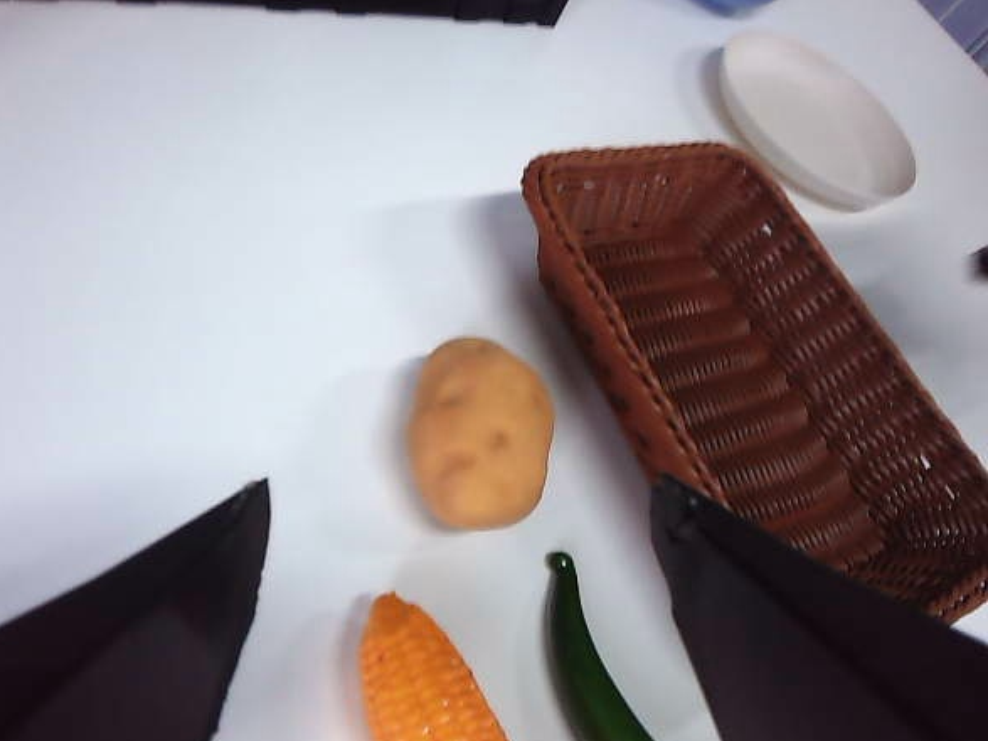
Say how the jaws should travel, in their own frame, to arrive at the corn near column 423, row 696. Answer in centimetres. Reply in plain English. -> The fingertips will meet the corn near column 423, row 696 after a gripper-frame move of 1.4 cm to the left, 13.7 cm down and 9.5 cm forward.
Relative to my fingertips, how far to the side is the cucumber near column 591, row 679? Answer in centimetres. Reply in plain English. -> With respect to the gripper tips, the lateral displacement of the cucumber near column 591, row 679 is 5.3 cm to the right.
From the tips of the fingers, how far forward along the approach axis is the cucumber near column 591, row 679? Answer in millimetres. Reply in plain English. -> Along the tool axis, the cucumber near column 591, row 679 sits beyond the tool tip by 134 mm.
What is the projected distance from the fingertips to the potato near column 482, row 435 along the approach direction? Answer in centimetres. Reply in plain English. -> The approach-axis offset between the TCP and the potato near column 482, row 435 is 16.8 cm.
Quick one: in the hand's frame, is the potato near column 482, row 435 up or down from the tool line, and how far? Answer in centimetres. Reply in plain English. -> For the arm to point straight at the potato near column 482, row 435, its up/down shift in gripper coordinates is 7.2 cm down.
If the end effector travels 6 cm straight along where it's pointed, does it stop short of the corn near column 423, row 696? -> Yep.
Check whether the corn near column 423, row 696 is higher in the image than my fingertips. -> Nope.
